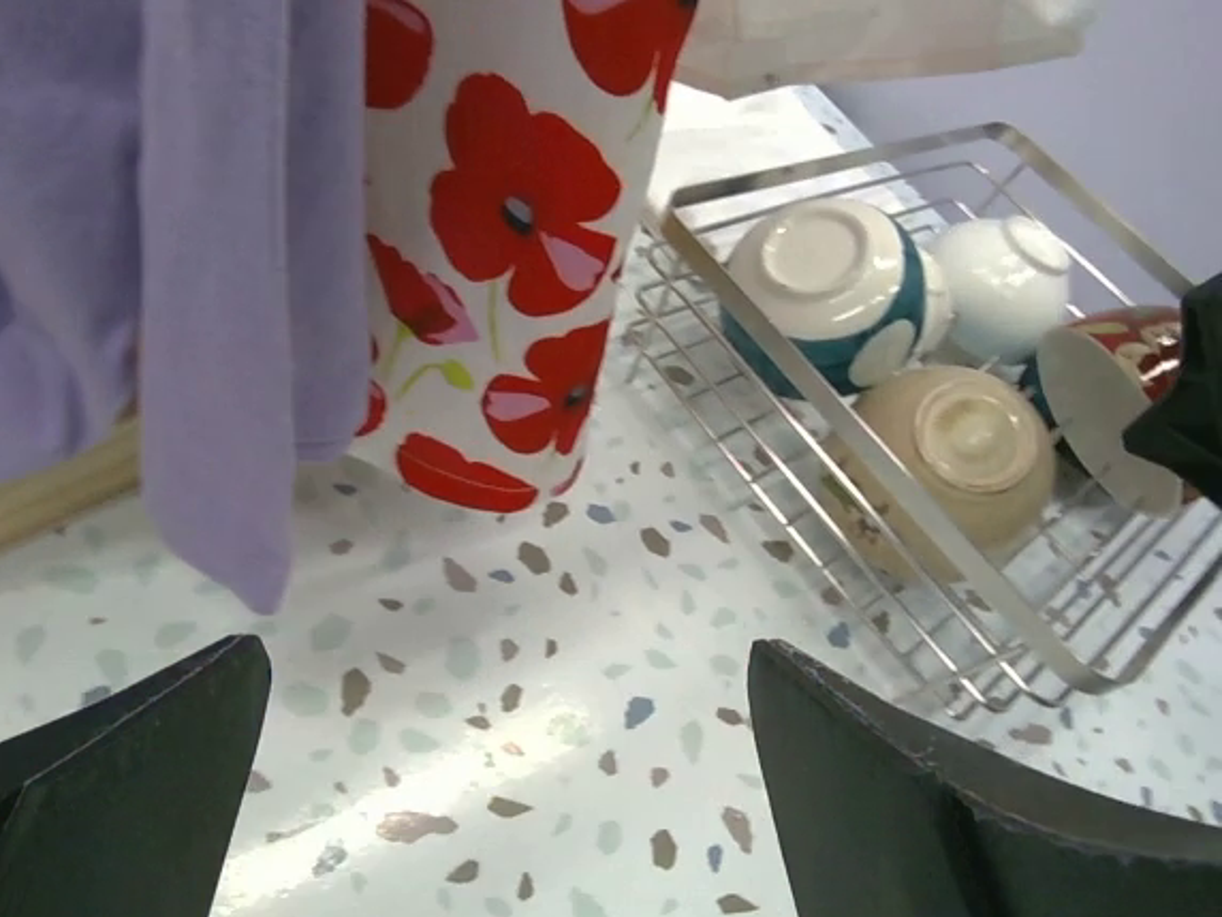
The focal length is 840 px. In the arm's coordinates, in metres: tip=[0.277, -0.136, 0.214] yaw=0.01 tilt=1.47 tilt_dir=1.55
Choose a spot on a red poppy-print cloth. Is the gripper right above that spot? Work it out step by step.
Red poppy-print cloth: pixel (511, 107)
Where the gripper would land: (363, 891)
Error right in the picture ≈ -0.010 m (measured parallel to the ground, though from here the point appears right of the landing spot)
Error up in the picture ≈ 0.137 m
Picture right, in the arm's axes = (cos(yaw), sin(yaw)) = (cos(0.01), sin(0.01)) = (1.000, 0.010)
Picture up, in the arm's axes = (-sin(yaw), cos(yaw)) = (-0.010, 1.000)
Move = error right × picture right + error up × picture up = -0.010 × (1.000, 0.010) + 0.137 × (-0.010, 1.000) = (-0.011, 0.137) m
New position = tip + move = (0.277, -0.136) + (-0.011, 0.137) = (0.266, 0.001) m
Length of the move = √((-0.011)² + 0.137²) = 0.137 m
Lined up (within 0.02 m)? 0.137 ≥ 0.02, so no
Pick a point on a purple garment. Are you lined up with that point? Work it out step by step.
Purple garment: pixel (75, 191)
Where the gripper would land: (363, 891)
Error right in the picture ≈ -0.105 m
Error up in the picture ≈ 0.108 m
Picture right, in the arm's axes = (cos(yaw), sin(yaw)) = (cos(0.01), sin(0.01)) = (1.000, 0.010)
Picture up, in the arm's axes = (-sin(yaw), cos(yaw)) = (-0.010, 1.000)
Move = error right × picture right + error up × picture up = -0.105 × (1.000, 0.010) + 0.108 × (-0.010, 1.000) = (-0.106, 0.107) m
New position = tip + move = (0.277, -0.136) + (-0.106, 0.107) = (0.171, -0.029) m
Length of the move = √((-0.106)² + 0.107²) = 0.151 m
Lined up (within 0.02 m)? 0.151 ≥ 0.02, so no
